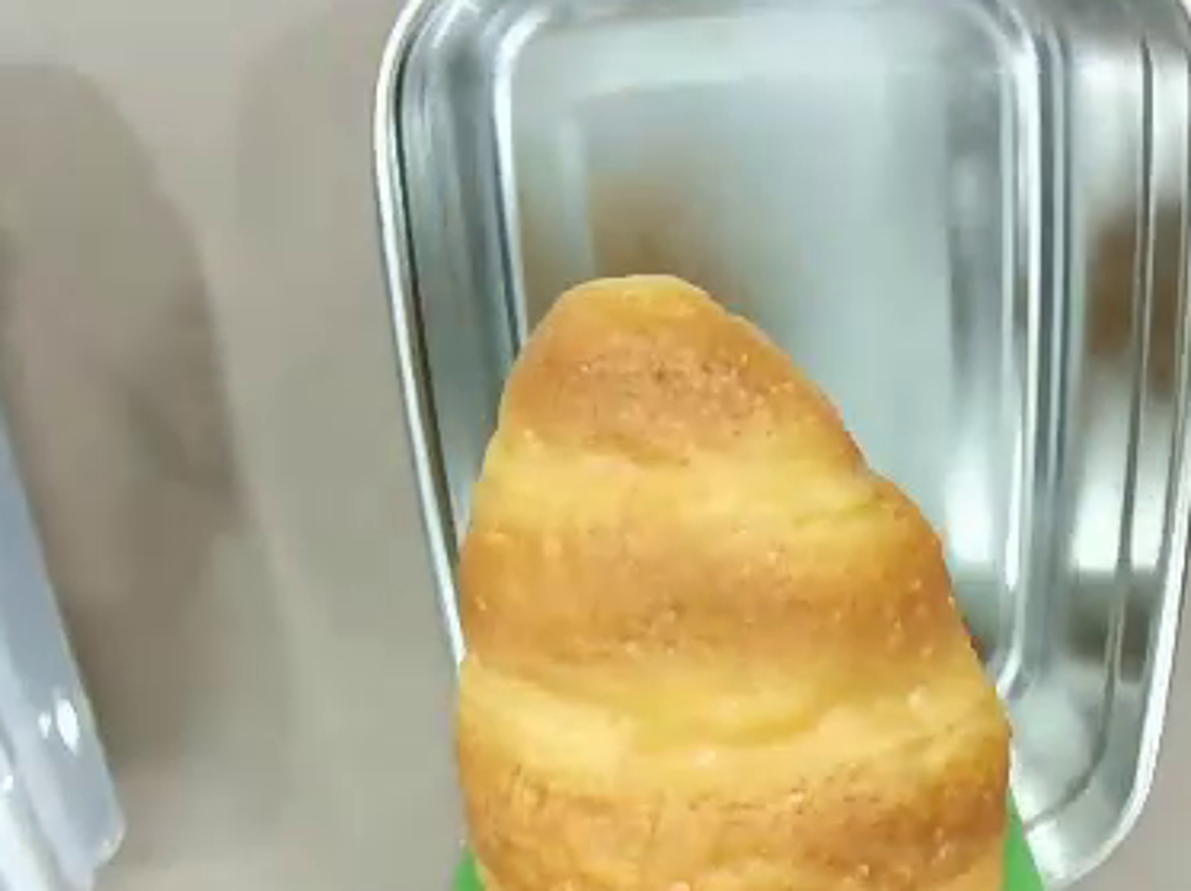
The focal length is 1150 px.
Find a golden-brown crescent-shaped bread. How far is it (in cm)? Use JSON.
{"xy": [735, 736], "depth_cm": 9.4}
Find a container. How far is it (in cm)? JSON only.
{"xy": [908, 116], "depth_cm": 21.1}
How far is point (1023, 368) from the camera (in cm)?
22.8
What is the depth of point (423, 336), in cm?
16.6
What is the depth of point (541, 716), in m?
0.098
